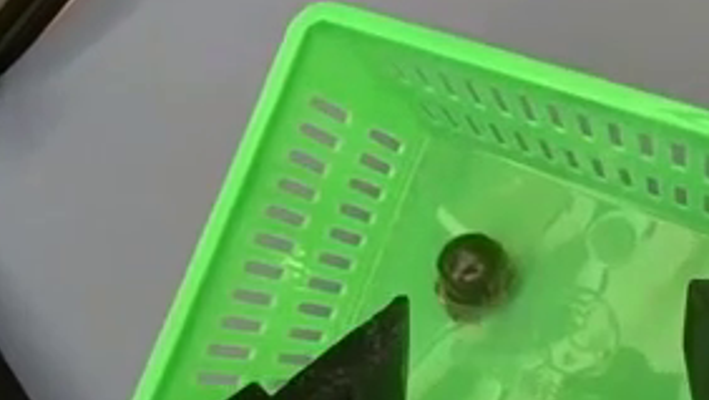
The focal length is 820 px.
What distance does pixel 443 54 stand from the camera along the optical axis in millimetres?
170

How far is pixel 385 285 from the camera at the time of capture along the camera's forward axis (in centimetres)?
22.8

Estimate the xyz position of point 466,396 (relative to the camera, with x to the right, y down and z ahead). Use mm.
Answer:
(30, 51, 212)

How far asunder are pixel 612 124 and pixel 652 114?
0.014 meters

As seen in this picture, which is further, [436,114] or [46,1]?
[46,1]

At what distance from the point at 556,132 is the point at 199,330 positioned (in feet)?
0.305

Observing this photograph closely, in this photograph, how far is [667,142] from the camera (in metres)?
0.156

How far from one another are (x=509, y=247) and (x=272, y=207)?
0.063 meters

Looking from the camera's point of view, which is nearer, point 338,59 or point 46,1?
point 338,59

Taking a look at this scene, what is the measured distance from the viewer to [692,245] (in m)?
0.193

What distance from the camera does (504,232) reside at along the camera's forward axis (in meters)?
0.215

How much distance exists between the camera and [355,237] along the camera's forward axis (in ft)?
0.729

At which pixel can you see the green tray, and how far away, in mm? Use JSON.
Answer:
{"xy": [652, 300], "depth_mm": 195}

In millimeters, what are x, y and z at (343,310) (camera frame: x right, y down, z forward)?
(-2, 30, 225)

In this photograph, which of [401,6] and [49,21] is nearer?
[401,6]

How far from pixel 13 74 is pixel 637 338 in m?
0.238

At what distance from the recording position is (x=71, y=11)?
0.304 m

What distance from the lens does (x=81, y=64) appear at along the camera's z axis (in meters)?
0.297
